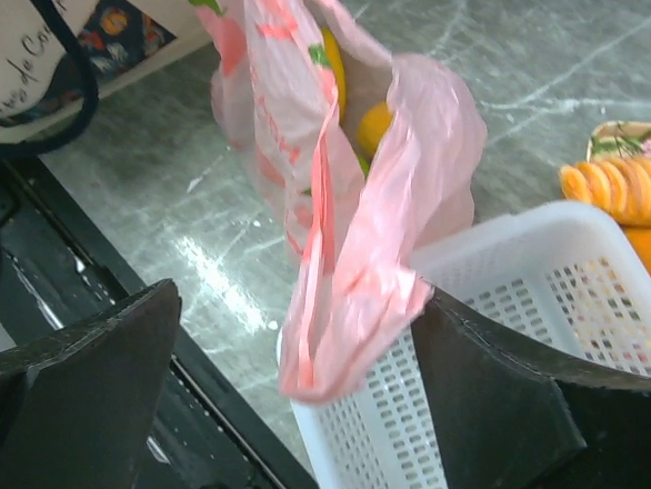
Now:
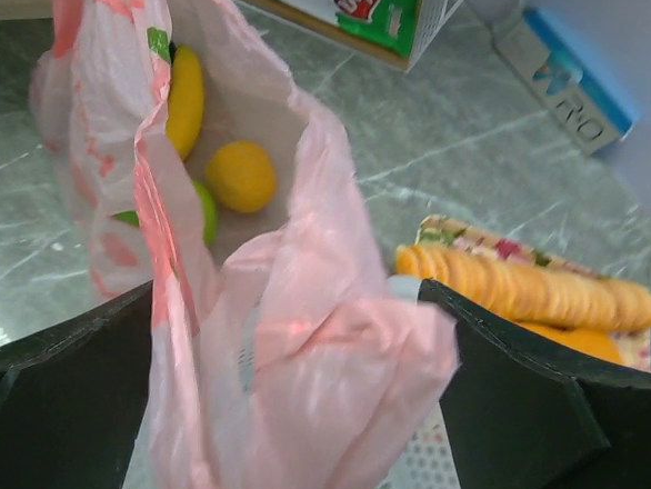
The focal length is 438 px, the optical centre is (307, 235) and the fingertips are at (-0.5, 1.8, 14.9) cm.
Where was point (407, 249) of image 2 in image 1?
[572, 169]
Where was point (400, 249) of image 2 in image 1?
[564, 170]
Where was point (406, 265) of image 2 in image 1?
[572, 186]
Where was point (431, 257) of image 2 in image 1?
[603, 172]
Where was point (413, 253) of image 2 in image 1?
[580, 172]
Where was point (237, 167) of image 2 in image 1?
[383, 127]
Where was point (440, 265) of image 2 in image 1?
[615, 179]
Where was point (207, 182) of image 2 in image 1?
[361, 146]
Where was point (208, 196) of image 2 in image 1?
[364, 162]
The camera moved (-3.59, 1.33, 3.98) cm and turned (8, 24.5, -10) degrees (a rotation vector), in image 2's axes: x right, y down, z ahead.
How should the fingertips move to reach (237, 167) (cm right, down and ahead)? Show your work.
In image 1: (383, 127)
Lens distortion: small
Corrected for the turn = (383, 127) rotated by (-8, -24.5, 10) degrees = (206, 188)
Disparity in x = 206 - 237 = -31 px
Pixels from centre = 206 - 307 = -101 px
Depth = (focal length · move right - pixels from centre · move ahead) / disparity = (438 · (-3.59) - (-101) · 3.98) / (-31) = (-1572.42 - (-401.98)) / (-31) = -1170.44 / (-31) = 37.8 cm
Right of the camera = (x - centre x) · depth / focal length = (237 - 307) · 37.8 / 438 = -6.0 cm
Down from the camera = (y - centre y) · depth / focal length = (167 - 235) · 37.8 / 438 = -5.9 cm
From the fingertips = (right, down, depth) - fingertips = (-6.0, -5.9, 37.8) - (-0.5, 1.8, 14.9) = (-5.5, -7.7, 22.9) cm
If I closed now, would that point be between the fingertips? no
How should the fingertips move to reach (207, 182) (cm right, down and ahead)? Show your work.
In image 1: (361, 146)
Lens distortion: small
Corrected for the turn = (361, 146) rotated by (-8, -24.5, 10) degrees = (180, 201)
Disparity in x = 180 - 207 = -27 px
Pixels from centre = 180 - 307 = -127 px
Depth = (focal length · move right - pixels from centre · move ahead) / disparity = (438 · (-3.59) - (-127) · 3.98) / (-27) = (-1572.42 - (-505.46)) / (-27) = -1066.96 / (-27) = 39.5 cm
Right of the camera = (x - centre x) · depth / focal length = (207 - 307) · 39.5 / 438 = -9.0 cm
Down from the camera = (y - centre y) · depth / focal length = (182 - 235) · 39.5 / 438 = -4.8 cm
From the fingertips = (right, down, depth) - fingertips = (-9.0, -4.8, 39.5) - (-0.5, 1.8, 14.9) = (-8.5, -6.6, 24.6) cm
If I closed now, would that point be between the fingertips? no
